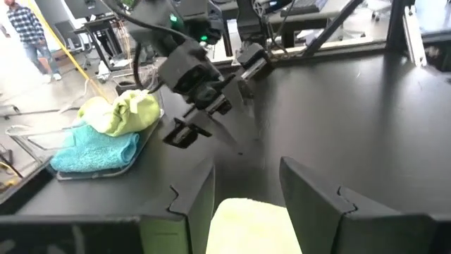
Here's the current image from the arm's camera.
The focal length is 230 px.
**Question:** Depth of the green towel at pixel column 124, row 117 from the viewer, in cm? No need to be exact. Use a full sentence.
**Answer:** Relative to the camera, the green towel at pixel column 124, row 117 sits at a depth of 40 cm.

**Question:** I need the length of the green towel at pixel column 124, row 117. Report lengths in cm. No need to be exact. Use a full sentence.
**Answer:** Measured end to end, the green towel at pixel column 124, row 117 is approximately 15 cm.

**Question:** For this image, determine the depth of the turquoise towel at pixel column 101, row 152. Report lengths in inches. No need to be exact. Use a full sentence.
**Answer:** The turquoise towel at pixel column 101, row 152 lies at roughly 15 in from the camera.

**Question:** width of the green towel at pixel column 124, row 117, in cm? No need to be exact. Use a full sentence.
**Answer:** Measured across, the green towel at pixel column 124, row 117 comes to 6 cm.

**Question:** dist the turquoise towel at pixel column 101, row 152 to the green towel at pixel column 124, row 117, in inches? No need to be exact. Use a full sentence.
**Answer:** The straight-line distance between the turquoise towel at pixel column 101, row 152 and the green towel at pixel column 124, row 117 is 3 in.

